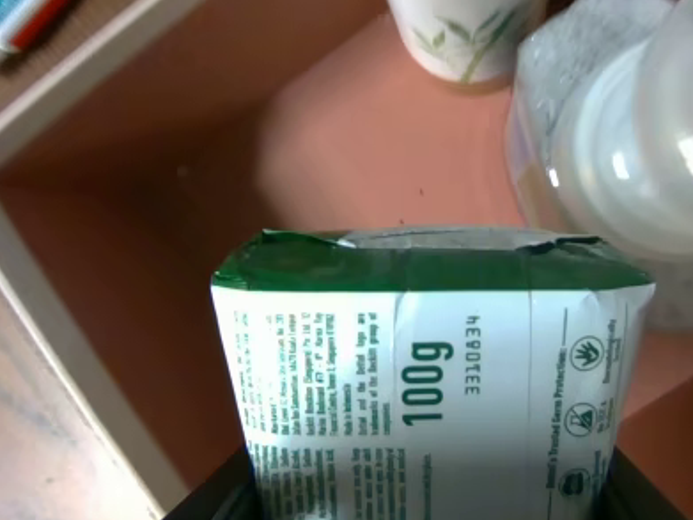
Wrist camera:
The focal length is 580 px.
farther from camera: the point at <610, 327> or the point at <174, 70>? the point at <174, 70>
Find a green-and-white packet. Give the pixel, then the depth in inches. <433, 400>, 2.7 in
